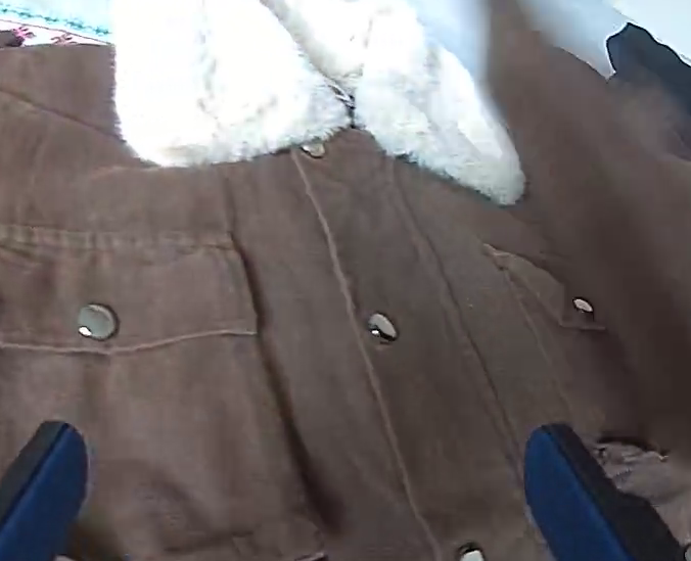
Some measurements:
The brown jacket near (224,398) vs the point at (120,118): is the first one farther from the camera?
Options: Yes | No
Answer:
No
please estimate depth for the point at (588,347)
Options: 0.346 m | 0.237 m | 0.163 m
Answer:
0.346 m
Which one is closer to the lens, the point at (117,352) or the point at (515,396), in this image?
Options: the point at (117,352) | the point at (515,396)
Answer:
the point at (117,352)
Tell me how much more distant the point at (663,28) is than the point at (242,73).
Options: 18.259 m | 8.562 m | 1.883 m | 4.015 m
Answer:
1.883 m
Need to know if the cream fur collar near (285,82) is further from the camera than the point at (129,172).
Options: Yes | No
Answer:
Yes
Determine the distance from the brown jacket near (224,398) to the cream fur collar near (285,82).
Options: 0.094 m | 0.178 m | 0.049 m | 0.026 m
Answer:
0.178 m
